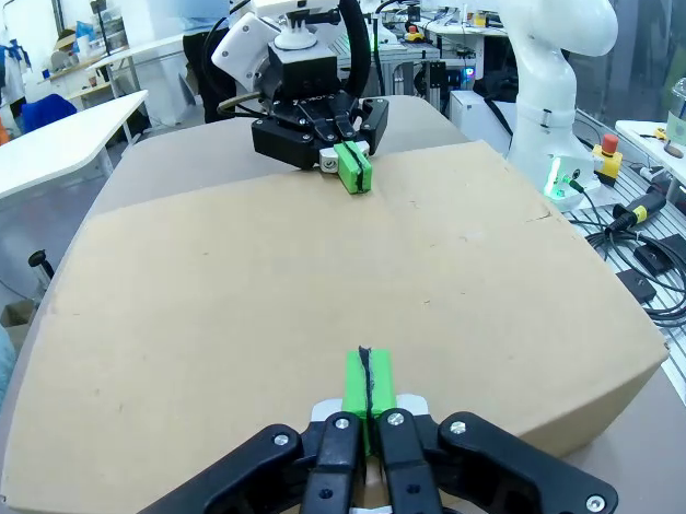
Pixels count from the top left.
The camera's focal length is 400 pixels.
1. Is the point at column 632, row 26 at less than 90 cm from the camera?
no
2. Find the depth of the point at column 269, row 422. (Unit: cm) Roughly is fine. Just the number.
15
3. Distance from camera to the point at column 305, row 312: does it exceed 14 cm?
yes
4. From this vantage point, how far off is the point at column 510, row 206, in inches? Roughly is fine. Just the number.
10
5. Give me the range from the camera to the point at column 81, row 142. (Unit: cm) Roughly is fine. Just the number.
85
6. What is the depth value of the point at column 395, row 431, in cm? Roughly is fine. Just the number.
9
